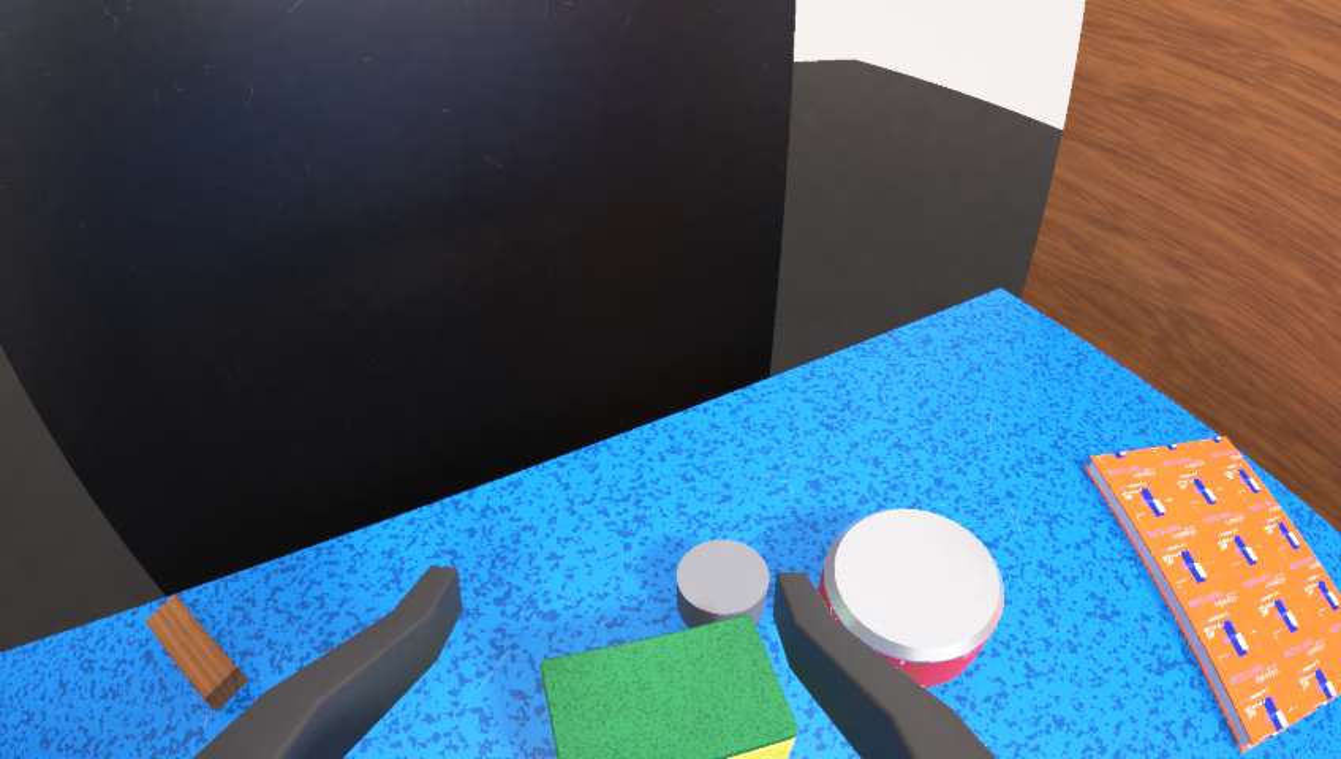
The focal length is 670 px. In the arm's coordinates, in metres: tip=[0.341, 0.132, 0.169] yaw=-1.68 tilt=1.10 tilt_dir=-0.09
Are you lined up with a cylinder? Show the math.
Cylinder: pixel (721, 582)
Going straight down, the gripper lands at: (632, 718)
Gap right in the picture ≈ 0.037 m
Gap up in the picture ≈ 0.073 m
Picture right, in the arm's axes = (cos(yaw), sin(yaw)) = (cos(-1.68), sin(-1.68)) = (-0.109, -0.994)
Picture up, in the arm's axes = (-sin(yaw), cos(yaw)) = (0.994, -0.109)
Move = gap right × picture right + gap up × picture up = 0.037 × (-0.109, -0.994) + 0.073 × (0.994, -0.109) = (0.069, -0.045) m
Goal = tip + move = (0.341, 0.132) + (0.069, -0.045) = (0.410, 0.087) m
Length of the move = √(0.069² + (-0.045)²) = 0.082 m
Lined up (within 0.02 m)? 0.082 ≥ 0.02, so no
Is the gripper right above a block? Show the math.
Block: pixel (196, 653)
Going straight down, the gripper lands at: (632, 718)
Gap right in the picture ≈ -0.216 m
Gap up in the picture ≈ 0.020 m
Picture right, in the arm's axes = (cos(yaw), sin(yaw)) = (cos(-1.68), sin(-1.68)) = (-0.109, -0.994)
Picture up, in the arm's axes = (-sin(yaw), cos(yaw)) = (0.994, -0.109)
Move = gap right × picture right + gap up × picture up = -0.216 × (-0.109, -0.994) + 0.020 × (0.994, -0.109) = (0.043, 0.213) m
Goal = tip + move = (0.341, 0.132) + (0.043, 0.213) = (0.384, 0.345) m
Length of the move = √(0.043² + 0.213²) = 0.217 m
Lined up (within 0.02 m)? 0.217 ≥ 0.02, so no
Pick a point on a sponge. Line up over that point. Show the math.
Sponge: pixel (671, 698)
Going straight down, the gripper lands at: (632, 718)
Gap right in the picture ≈ 0.013 m
Gap up in the picture ≈ 0.007 m
Picture right, in the arm's axes = (cos(yaw), sin(yaw)) = (cos(-1.68), sin(-1.68)) = (-0.109, -0.994)
Picture up, in the arm's axes = (-sin(yaw), cos(yaw)) = (0.994, -0.109)
Move = gap right × picture right + gap up × picture up = 0.013 × (-0.109, -0.994) + 0.007 × (0.994, -0.109) = (0.006, -0.014) m
Goal = tip + move = (0.341, 0.132) + (0.006, -0.014) = (0.347, 0.118) m
Length of the move = √(0.006² + (-0.014)²) = 0.015 m
Lined up before moving (within 0.02 m)? 0.015 < 0.02, so yes
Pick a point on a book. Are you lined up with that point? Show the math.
Book: pixel (1231, 579)
Going straight down, the gripper lands at: (632, 718)
Gap right in the picture ≈ 0.331 m
Gap up in the picture ≈ 0.043 m
Picture right, in the arm's axes = (cos(yaw), sin(yaw)) = (cos(-1.68), sin(-1.68)) = (-0.109, -0.994)
Picture up, in the arm's axes = (-sin(yaw), cos(yaw)) = (0.994, -0.109)
Move = gap right × picture right + gap up × picture up = 0.331 × (-0.109, -0.994) + 0.043 × (0.994, -0.109) = (0.007, -0.334) m
Goal = tip + move = (0.341, 0.132) + (0.007, -0.334) = (0.348, -0.202) m
Length of the move = √(0.007² + (-0.334)²) = 0.334 m
Lined up (within 0.02 m)? 0.334 ≥ 0.02, so no
